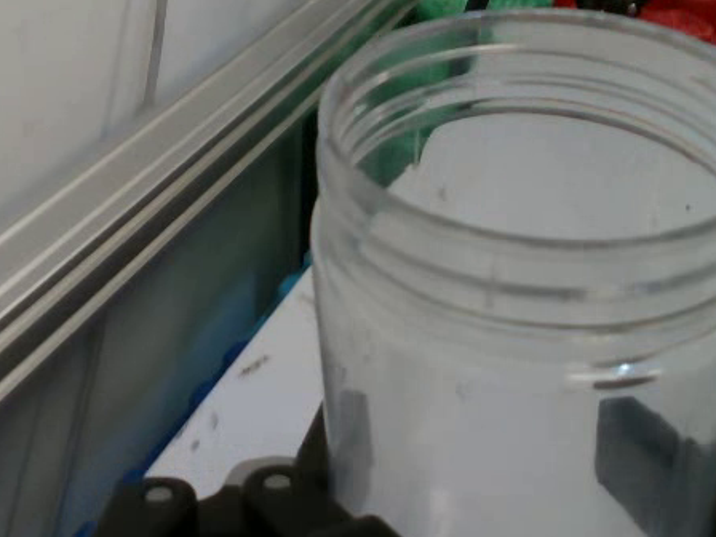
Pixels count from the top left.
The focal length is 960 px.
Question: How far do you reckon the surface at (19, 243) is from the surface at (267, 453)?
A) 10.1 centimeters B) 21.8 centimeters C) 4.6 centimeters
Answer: B

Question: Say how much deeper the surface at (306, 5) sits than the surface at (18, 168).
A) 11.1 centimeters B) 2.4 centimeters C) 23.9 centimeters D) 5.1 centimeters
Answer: C

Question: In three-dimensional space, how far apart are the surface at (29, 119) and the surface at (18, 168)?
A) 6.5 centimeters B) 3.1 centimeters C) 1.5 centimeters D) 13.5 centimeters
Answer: B

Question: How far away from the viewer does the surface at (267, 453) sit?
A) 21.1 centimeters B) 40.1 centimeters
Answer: B

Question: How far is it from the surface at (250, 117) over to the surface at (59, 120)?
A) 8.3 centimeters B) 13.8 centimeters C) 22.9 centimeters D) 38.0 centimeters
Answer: B

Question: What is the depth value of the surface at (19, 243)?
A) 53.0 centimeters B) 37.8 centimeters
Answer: A

